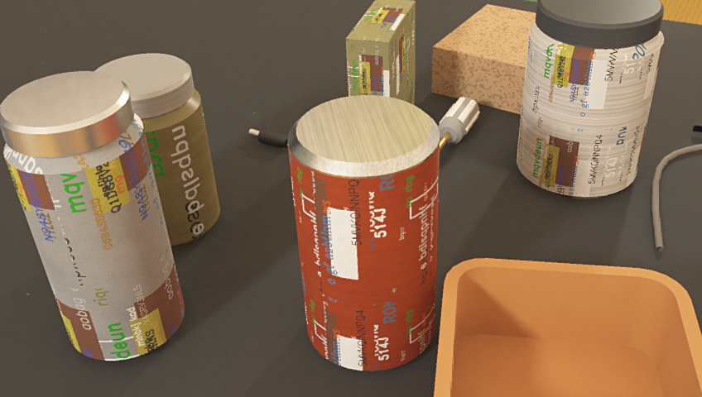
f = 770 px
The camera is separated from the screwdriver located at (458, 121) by 21.2 in.
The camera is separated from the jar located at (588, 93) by 17.3 in.
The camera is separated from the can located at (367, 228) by 12.6 in.
